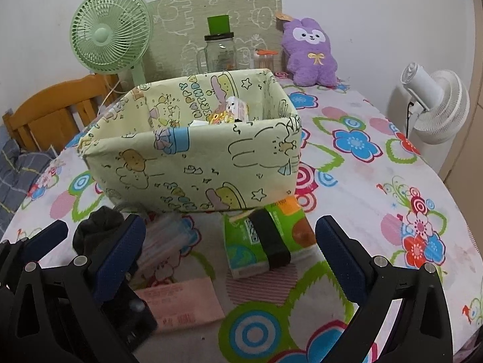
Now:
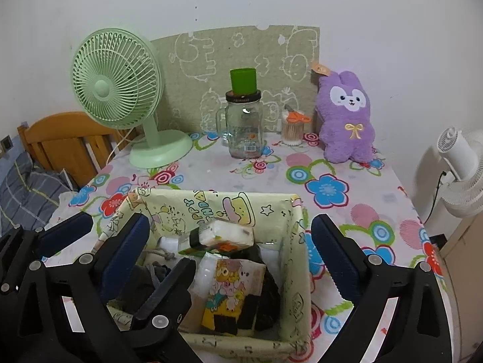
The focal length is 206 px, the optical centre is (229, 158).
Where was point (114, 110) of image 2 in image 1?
[111, 53]
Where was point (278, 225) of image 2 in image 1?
[257, 97]
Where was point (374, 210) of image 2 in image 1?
[342, 111]
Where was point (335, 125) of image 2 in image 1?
[299, 55]
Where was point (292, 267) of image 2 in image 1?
[272, 101]
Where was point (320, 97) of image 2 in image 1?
[285, 36]
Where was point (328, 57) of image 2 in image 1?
[291, 11]
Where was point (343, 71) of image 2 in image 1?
[304, 18]
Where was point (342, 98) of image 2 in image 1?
[303, 35]
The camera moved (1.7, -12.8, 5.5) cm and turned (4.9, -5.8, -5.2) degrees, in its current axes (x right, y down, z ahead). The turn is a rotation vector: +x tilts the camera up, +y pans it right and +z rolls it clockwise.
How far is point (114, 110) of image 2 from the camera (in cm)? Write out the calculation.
In image 1: (111, 53)
Lens distortion: too large to triangulate
Depth by eye ≈ 33.9 cm
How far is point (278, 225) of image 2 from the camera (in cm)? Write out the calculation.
In image 1: (257, 97)
Lens distortion: small
Corrected for the turn = (257, 97) rotated by (-4.9, 5.8, 5.2) degrees = (282, 118)
Disparity in y = 118 - 225 = -107 px
Pixels from centre = 118 - 158 = -40 px
Depth = (focal length * move down - pixels from centre * move ahead) / disparity = (206 * (-12.8) - (-40) * 5.5) / (-107) = (-2636.8 - (-220)) / (-107) = -2416.8 / (-107) = 22.6 cm
